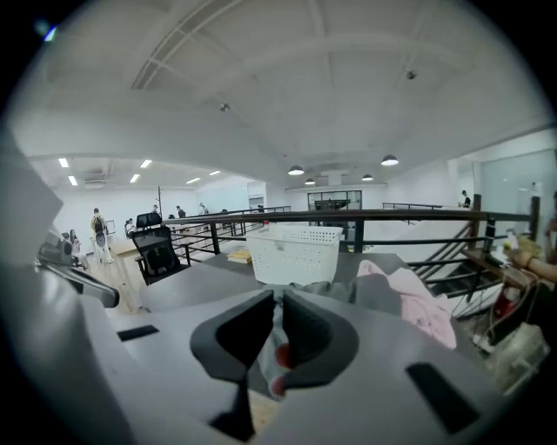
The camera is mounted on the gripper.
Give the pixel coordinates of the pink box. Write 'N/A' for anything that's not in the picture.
N/A
The basket is it farther from camera than point (x=205, y=138)? Write 'N/A' for anything that's not in the picture.
Nope.
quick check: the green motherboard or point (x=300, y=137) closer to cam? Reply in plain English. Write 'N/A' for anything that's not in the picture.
N/A
Less than 0.2 metres from the camera: is that where point (x=306, y=283) is?
Nope.
depth from camera for point (x=206, y=125)
Reply in plain English.
From the lens, point (x=206, y=125) is about 2.24 metres away.
